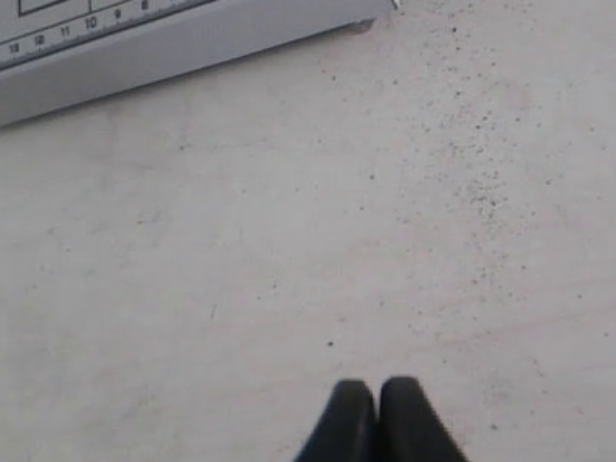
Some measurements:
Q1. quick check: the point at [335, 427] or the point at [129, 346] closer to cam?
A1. point at [335, 427]

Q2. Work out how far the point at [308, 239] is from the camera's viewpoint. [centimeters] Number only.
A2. 24.8

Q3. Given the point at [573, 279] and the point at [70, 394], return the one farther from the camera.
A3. point at [70, 394]

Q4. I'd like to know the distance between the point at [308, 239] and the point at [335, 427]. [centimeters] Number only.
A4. 15.1

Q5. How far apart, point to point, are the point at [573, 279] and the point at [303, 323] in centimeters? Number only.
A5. 8.4

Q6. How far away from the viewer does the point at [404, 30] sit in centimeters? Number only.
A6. 24.9

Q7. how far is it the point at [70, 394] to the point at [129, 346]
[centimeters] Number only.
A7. 2.7

